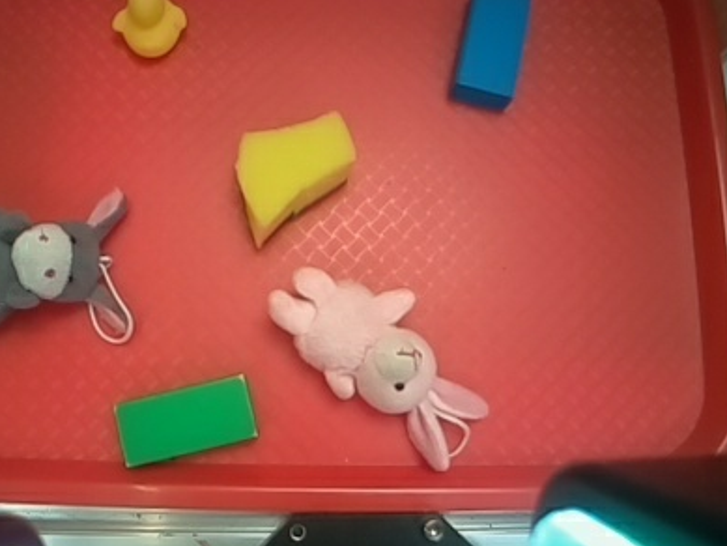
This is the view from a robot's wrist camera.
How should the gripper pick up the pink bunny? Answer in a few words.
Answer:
Gently, around its body
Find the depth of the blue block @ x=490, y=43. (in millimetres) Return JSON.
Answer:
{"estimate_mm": 316}
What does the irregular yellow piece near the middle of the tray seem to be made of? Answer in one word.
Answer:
Foam
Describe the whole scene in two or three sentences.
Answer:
A red tray with a textured surface holds several small objects spread apart from each other. There is a pink bunny toy, a grey plush animal, a yellow duck, a yellow chunk with an uneven shape, a green block and a blue block. The grey toy, the duck and the blue block are cut off by the edges of the photo.
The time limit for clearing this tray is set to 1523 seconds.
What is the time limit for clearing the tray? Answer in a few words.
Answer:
1523 seconds
